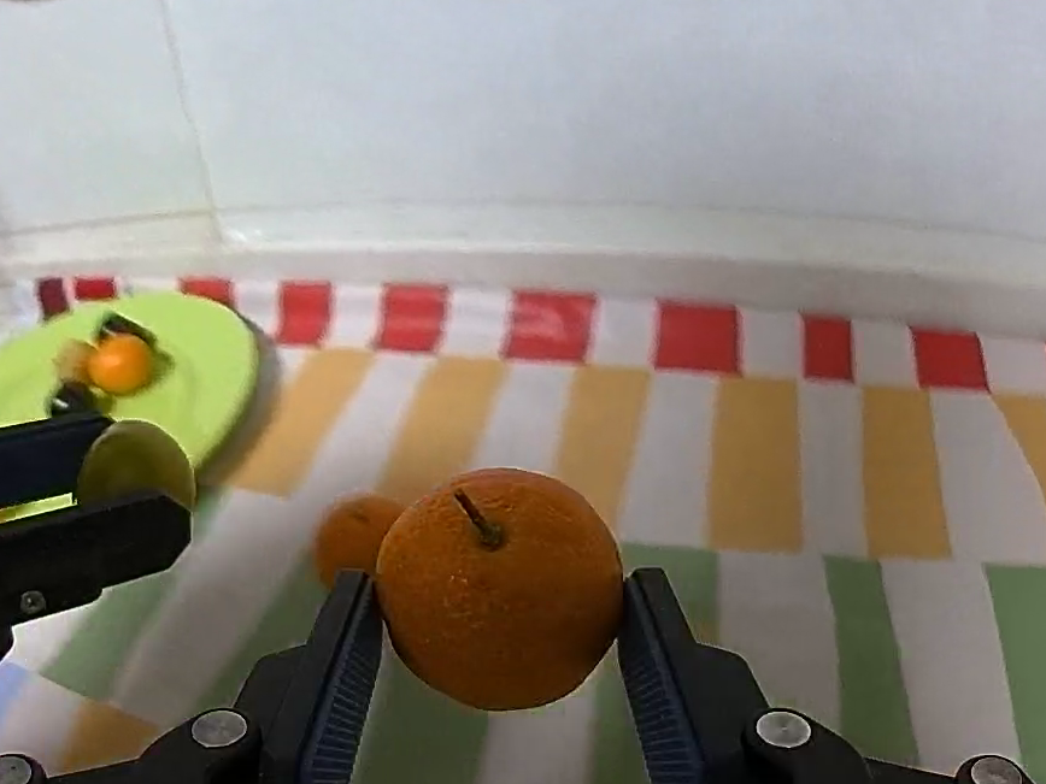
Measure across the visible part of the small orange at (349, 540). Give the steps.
Real size ~ 3.6 cm
Edges: (326, 585), (373, 494)
Apparent size = sqrt((373 - 326)**2 + (585 - 494)**2) = 102 px
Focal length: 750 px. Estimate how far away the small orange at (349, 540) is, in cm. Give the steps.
Depth = focal length * real size / apparent size = 750 * 3.6 / 102 = 26.5 cm
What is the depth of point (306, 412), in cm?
35.2
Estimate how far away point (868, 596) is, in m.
0.238
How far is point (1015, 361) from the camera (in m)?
0.320
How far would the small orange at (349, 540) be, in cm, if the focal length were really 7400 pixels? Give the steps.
Depth = focal length * real size / apparent size = 7400 * 3.6 / 102 = 261.2 cm
